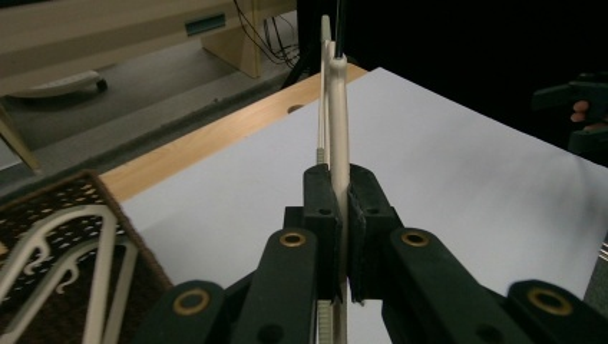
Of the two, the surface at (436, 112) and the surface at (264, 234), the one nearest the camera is the surface at (264, 234).
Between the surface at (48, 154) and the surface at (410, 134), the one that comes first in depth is the surface at (410, 134).
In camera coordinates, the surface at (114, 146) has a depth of 1.42 m.
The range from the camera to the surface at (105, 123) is 1.53 m.
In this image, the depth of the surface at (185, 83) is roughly 1.82 m.
